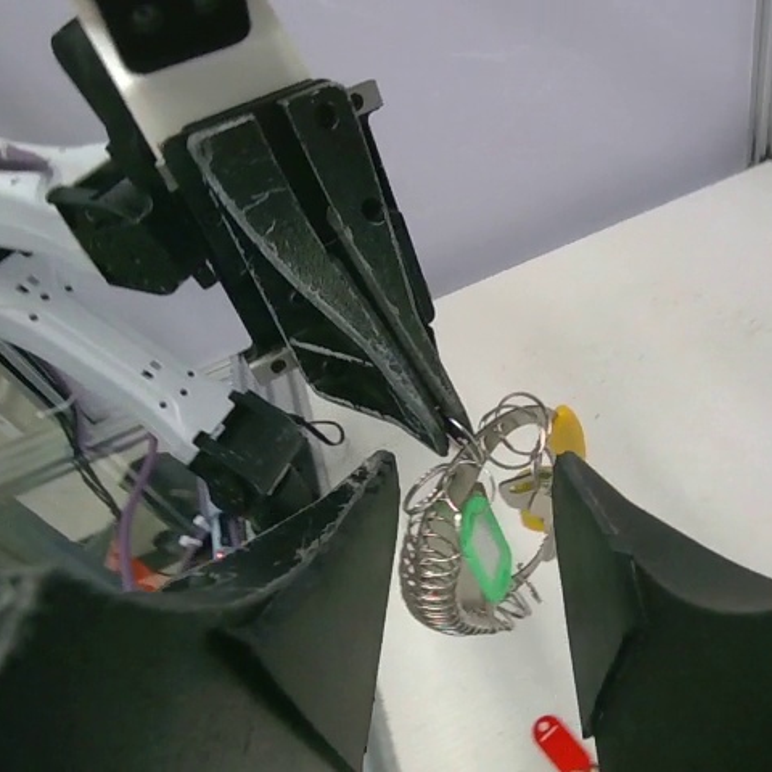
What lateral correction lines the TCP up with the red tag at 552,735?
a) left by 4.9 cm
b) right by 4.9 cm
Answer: b
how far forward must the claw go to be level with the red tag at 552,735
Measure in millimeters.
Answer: 6 mm.
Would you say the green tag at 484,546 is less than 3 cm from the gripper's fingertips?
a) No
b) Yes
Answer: a
